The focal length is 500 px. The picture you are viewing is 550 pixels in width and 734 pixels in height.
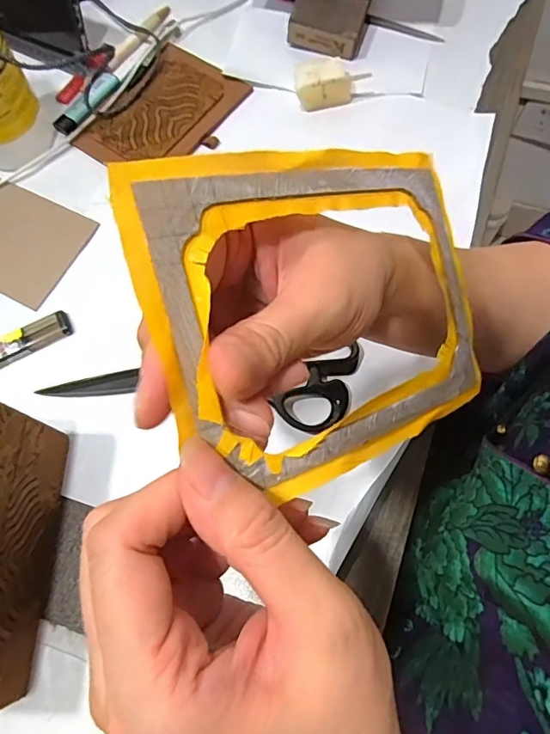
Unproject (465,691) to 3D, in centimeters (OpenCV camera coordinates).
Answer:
(9.0, 15.3, 23.4)

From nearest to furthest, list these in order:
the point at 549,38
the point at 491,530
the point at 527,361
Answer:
the point at 491,530, the point at 527,361, the point at 549,38

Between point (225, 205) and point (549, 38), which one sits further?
point (549, 38)

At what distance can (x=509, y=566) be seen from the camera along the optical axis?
0.745 feet

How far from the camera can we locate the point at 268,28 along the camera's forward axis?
0.53m

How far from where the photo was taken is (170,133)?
477mm

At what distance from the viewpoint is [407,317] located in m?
0.25

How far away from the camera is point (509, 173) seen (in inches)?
43.81

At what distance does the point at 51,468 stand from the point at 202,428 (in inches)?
10.52

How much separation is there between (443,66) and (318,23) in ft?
0.43

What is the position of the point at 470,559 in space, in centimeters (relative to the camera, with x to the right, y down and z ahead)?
(10.1, 9.9, 25.5)

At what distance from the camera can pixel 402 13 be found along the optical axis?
51.6 centimetres

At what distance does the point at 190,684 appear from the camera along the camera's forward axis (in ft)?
0.40

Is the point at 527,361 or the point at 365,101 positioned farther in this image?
the point at 365,101

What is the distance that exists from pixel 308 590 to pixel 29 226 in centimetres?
44.6

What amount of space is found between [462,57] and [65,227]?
425 millimetres

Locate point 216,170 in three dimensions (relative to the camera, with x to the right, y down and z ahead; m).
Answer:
(-0.018, -0.060, 0.152)

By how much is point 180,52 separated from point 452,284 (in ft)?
1.49

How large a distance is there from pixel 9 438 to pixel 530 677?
0.983ft

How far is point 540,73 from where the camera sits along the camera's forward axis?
895 millimetres

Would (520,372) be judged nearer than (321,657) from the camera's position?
No

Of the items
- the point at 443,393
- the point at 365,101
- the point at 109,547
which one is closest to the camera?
the point at 109,547

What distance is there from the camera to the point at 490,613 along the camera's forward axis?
24.4 centimetres
